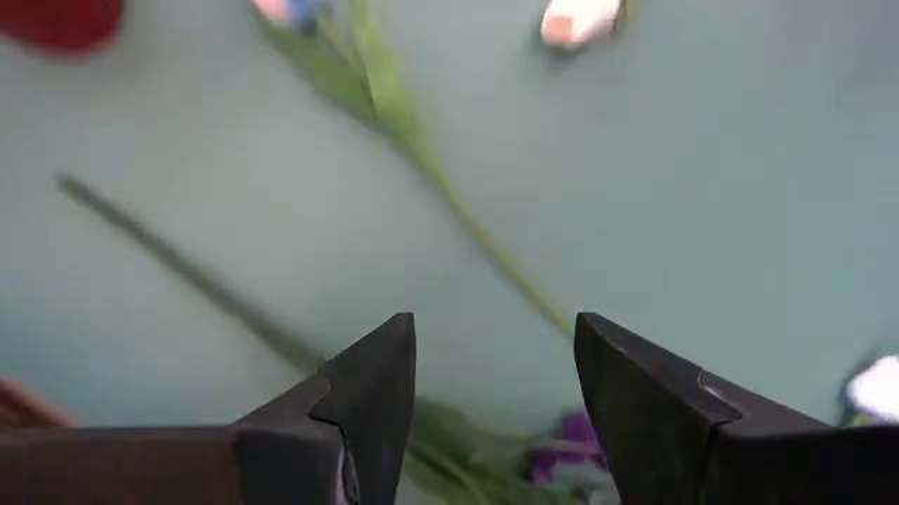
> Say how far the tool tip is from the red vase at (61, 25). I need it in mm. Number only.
211
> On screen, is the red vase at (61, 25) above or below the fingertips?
above
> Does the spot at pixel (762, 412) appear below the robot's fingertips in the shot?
yes
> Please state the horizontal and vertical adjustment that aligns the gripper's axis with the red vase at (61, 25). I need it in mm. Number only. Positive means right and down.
-166, -81
